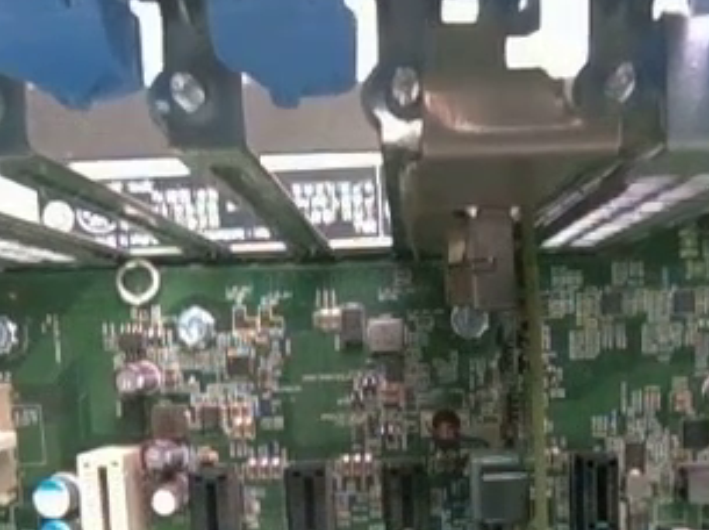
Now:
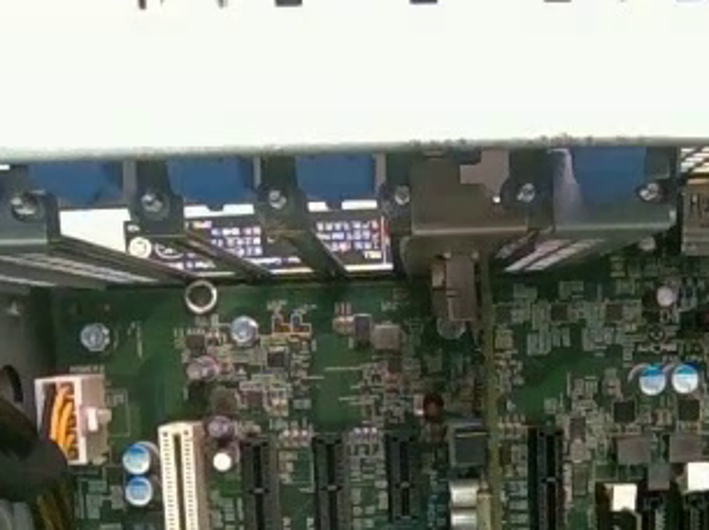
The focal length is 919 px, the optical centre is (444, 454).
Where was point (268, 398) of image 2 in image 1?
[228, 416]
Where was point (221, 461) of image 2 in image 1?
[163, 501]
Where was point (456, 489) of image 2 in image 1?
out of view
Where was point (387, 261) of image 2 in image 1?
[384, 235]
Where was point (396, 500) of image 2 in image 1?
out of view
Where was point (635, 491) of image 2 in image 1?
out of view
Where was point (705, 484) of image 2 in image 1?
out of view
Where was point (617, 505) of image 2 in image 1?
out of view
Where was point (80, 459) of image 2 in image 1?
out of view
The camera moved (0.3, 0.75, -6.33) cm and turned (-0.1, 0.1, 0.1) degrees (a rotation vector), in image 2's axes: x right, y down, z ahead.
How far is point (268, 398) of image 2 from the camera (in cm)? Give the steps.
Match in image 1: (228, 416)
Lens distortion: small
With the camera's turn undone = (228, 416) rotated by (0.1, -0.1, -0.1) degrees = (226, 415)
Disparity in x = 226 - 268 = -42 px
Pixels from centre = 226 - 444 = -218 px
Depth = (focal length * move right - pixels from centre * move ahead) / disparity = (919 * 0.3 - (-218) * (-6.33)) / (-42) = (275.7 - 1379.94) / (-42) = -1104.24 / (-42) = 26.3 cm
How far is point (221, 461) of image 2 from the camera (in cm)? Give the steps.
Match in image 1: (163, 501)
Lens distortion: small
With the camera's turn undone = (163, 501) rotated by (0.1, -0.1, -0.1) degrees = (161, 500)
Disparity in x = 161 - 221 = -60 px
Pixels from centre = 161 - 444 = -283 px
Depth = (focal length * move right - pixels from centre * move ahead) / disparity = (919 * 0.3 - (-283) * (-6.33)) / (-60) = (275.7 - 1791.39) / (-60) = -1515.69 / (-60) = 25.3 cm
